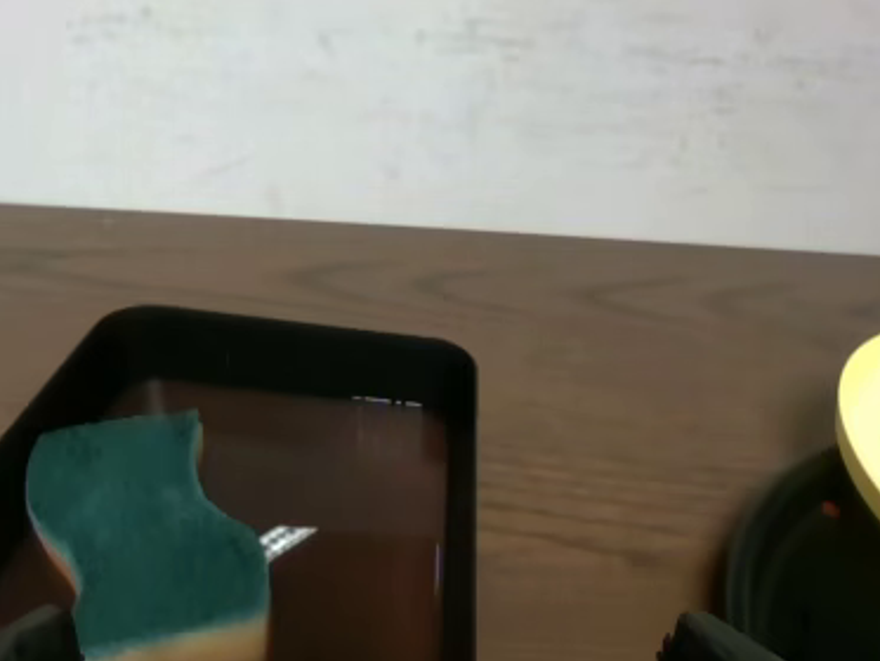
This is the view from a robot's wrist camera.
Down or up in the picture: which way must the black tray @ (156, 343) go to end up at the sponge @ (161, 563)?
down
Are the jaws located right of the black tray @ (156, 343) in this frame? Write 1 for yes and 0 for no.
1
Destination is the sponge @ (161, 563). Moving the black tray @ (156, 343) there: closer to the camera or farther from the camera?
closer
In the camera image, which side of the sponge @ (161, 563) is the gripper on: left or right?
right
